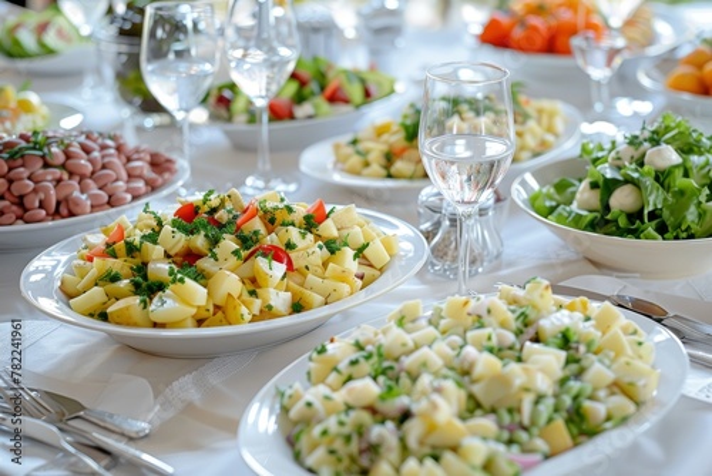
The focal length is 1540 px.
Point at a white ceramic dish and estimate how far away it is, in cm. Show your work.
Location: (225, 335)
Edge pixels: (29, 301), (425, 261)
Size in pixels = sqrt((425 - 29)^2 + (301 - 261)^2) = 398 px
Physical size ≈ 30.0 cm
Distance = focal length * physical size / size in pixels = 1540 * 30.0 / 398 = 116.1 cm
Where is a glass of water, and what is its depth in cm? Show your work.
Location: (467, 140)
Edge pixels: (464, 294), (467, 63)
Size in pixels = sqrt((467 - 464)^2 + (294 - 63)^2) = 231 px
Physical size ≈ 17.4 cm
Distance = focal length * physical size / size in pixels = 1540 * 17.4 / 231 = 116.0 cm
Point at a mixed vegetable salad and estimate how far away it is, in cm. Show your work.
Location: (225, 262)
Edge pixels: (60, 282), (396, 242)
Size in pixels = sqrt((396 - 60)^2 + (282 - 242)^2) = 338 px
Physical size ≈ 25.9 cm
Distance = focal length * physical size / size in pixels = 1540 * 25.9 / 338 = 118.0 cm
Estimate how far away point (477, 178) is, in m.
1.153
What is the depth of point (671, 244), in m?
1.242
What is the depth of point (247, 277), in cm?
115.9
